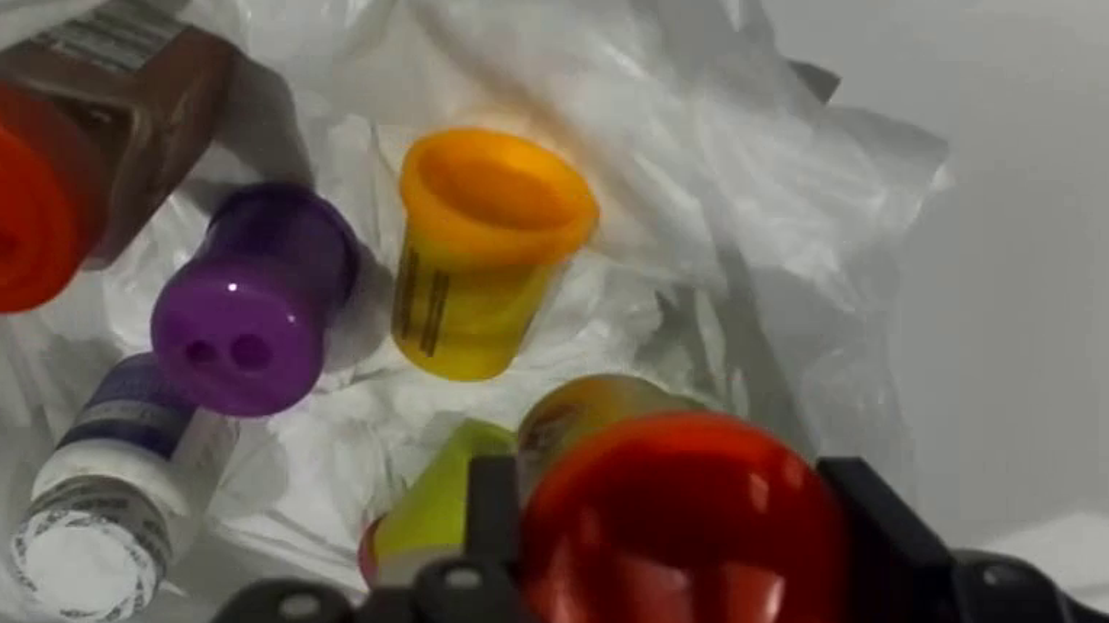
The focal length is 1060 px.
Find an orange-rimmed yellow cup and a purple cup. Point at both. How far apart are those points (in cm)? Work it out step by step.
Orange-rimmed yellow cup: at (472, 283), depth: about 26.8 cm
Purple cup: at (247, 333), depth: about 27.0 cm
Offset in the image plane: about 5.8 cm
Depth offset = 27.0 - 26.8 = 0.2 cm
Straight-line distance = sqrt(offset in the image plane^2 + depth offset^2) = sqrt(5.8^2 + 0.2^2) = 5.8 cm
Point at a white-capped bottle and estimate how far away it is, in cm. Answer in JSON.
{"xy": [102, 529], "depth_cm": 27.6}
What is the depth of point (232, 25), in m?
0.258
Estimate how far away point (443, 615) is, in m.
0.117
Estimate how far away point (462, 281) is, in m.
0.268
